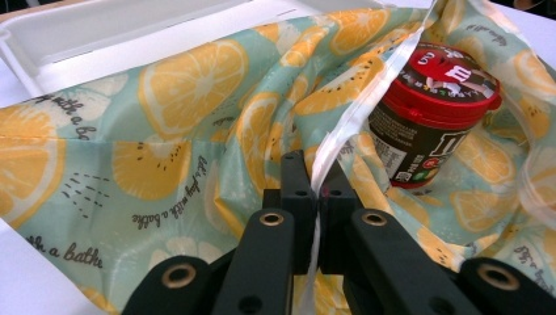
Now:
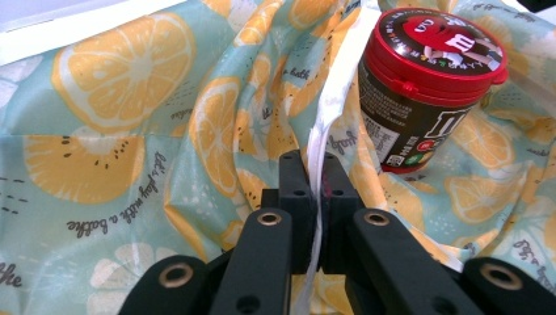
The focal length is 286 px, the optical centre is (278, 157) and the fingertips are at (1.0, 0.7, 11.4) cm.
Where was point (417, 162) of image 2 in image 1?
[424, 177]
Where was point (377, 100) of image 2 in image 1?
[385, 123]
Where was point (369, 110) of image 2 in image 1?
[378, 132]
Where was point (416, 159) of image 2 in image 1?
[422, 175]
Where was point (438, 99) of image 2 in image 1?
[439, 122]
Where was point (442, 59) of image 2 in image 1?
[442, 89]
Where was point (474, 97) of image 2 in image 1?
[472, 121]
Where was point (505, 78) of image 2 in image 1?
[499, 104]
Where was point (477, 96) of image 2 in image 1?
[475, 120]
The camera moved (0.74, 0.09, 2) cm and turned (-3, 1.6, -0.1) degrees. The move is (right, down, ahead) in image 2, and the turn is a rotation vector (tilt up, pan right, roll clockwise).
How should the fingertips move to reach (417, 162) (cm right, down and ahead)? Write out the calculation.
Same point in image 1: (424, 177)
Lens distortion: small
Without the rotation = (424, 177) rotated by (3, -1.6, 0.1) degrees = (414, 162)
Disparity in x = 414 - 417 = -3 px, too small to triangulate
Depth ≈ 16.8 cm
Right of the camera ≈ 8.3 cm
Down from the camera ≈ 0.2 cm
From the fingertips = (right, down, depth) - fingertips = (8.3, 0.2, 16.8) - (1.0, 0.7, 11.4) = (7.3, -0.5, 5.4) cm
Is that point where the fingertips would close? no
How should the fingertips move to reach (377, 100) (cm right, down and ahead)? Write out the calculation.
Same point in image 1: (385, 123)
Lens distortion: small
Without the rotation = (385, 123) rotated by (3, -1.6, 0.1) degrees = (377, 108)
Disparity in y = 108 - 100 = 8 px, too small to triangulate
Depth ≈ 14.5 cm
Right of the camera = (x - centre x) · depth / focal length = (377 - 278) · 14.5 / 286 = 5.0 cm
Down from the camera = (y - centre y) · depth / focal length = (100 - 157) · 14.5 / 286 = -2.9 cm
From the fingertips = (right, down, depth) - fingertips = (5.0, -2.9, 14.5) - (1.0, 0.7, 11.4) = (4.0, -3.6, 3.1) cm
Is that point where the fingertips would close? no
